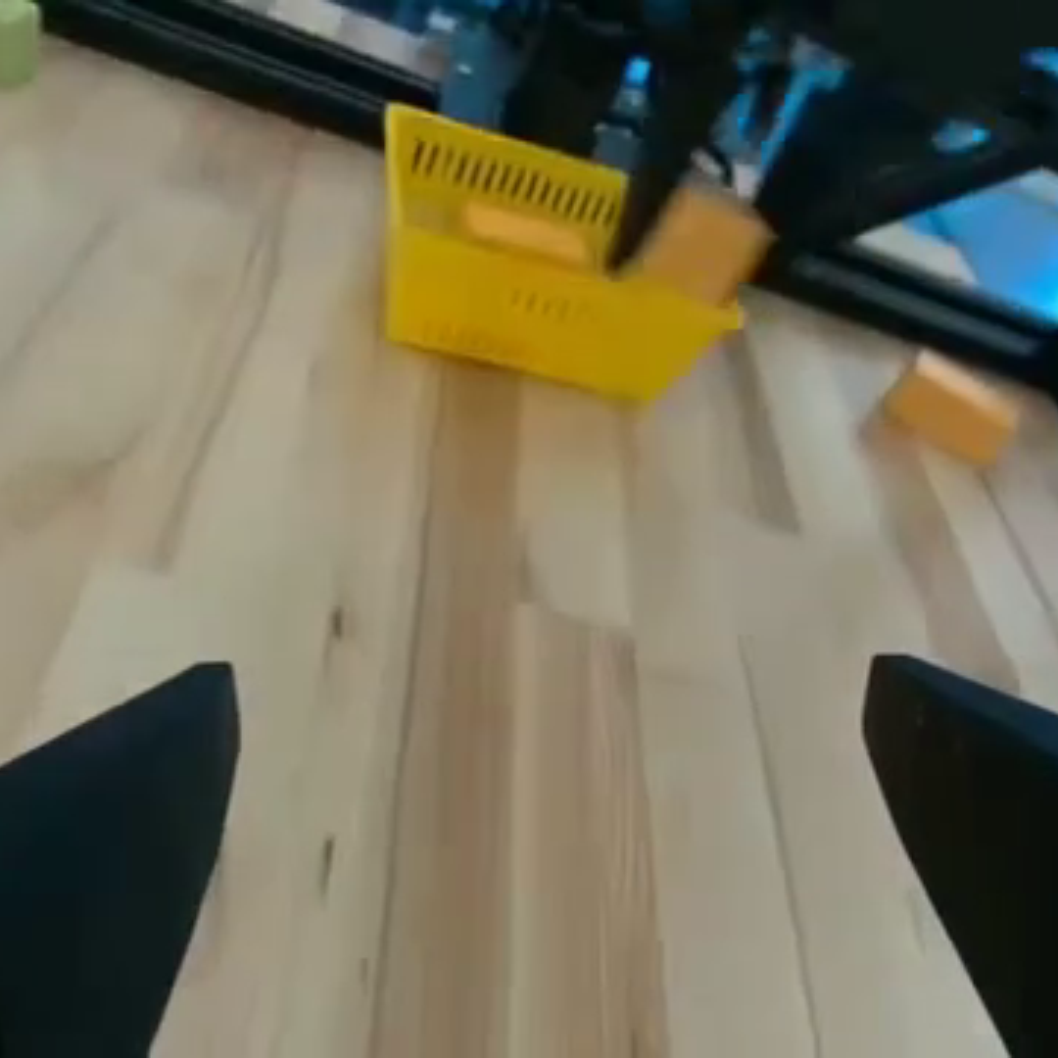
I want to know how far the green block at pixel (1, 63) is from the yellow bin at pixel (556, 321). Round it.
11 inches

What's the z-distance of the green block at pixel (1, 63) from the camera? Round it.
17 inches

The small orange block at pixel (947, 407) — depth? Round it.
19 inches

